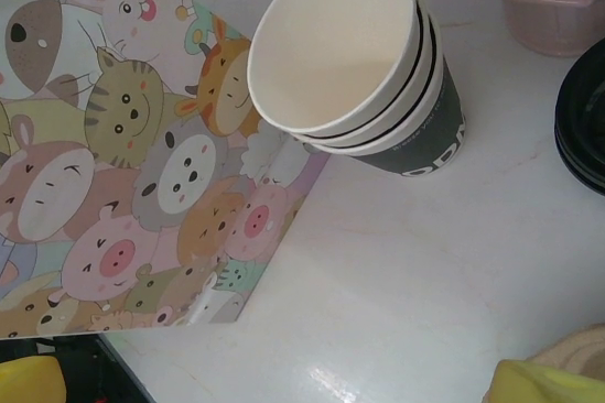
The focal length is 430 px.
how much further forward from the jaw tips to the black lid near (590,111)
16.5 centimetres.

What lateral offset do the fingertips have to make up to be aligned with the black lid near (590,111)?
Right by 16.8 centimetres.

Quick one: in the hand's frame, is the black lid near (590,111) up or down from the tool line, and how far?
Up by 2.3 centimetres.

